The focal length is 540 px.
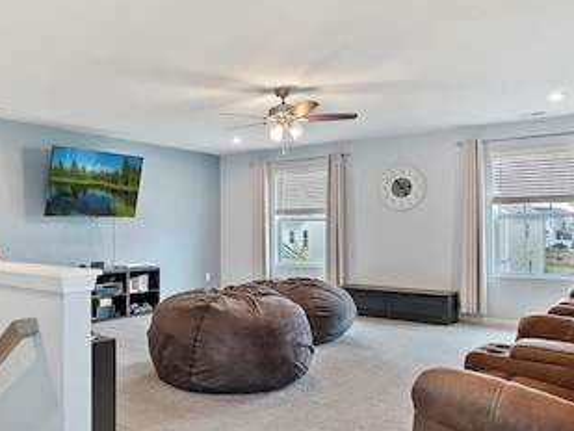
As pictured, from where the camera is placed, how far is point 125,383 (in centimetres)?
420

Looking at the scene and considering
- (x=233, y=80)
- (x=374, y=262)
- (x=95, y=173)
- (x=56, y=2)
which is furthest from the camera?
(x=374, y=262)

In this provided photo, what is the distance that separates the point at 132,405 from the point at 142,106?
3.14m

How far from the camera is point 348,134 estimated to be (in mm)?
7865

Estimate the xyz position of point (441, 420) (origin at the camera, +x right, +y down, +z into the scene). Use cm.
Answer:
(56, 78, 218)

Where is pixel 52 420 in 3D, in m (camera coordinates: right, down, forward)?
(-0.85, 0.74, 1.83)

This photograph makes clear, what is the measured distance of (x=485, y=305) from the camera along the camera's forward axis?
748cm

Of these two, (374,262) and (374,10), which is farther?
(374,262)

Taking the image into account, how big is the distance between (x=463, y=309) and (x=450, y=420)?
5.65 metres

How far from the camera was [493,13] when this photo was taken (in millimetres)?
3518

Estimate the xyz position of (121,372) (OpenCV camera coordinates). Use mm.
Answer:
(-1450, 1370, 4521)

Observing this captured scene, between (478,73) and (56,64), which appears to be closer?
(56,64)

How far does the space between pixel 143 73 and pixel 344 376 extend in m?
3.05

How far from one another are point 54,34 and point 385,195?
223 inches

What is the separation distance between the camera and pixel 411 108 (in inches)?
244

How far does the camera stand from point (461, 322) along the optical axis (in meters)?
7.54

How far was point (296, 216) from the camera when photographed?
29.6 feet

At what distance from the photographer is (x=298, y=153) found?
8838 millimetres

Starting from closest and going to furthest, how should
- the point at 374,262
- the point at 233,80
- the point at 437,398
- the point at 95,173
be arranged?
1. the point at 437,398
2. the point at 233,80
3. the point at 95,173
4. the point at 374,262

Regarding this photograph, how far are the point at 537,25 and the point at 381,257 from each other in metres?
4.83

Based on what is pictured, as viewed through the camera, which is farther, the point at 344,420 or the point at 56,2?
the point at 344,420

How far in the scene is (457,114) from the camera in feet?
21.7

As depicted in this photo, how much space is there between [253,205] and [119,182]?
2.58m
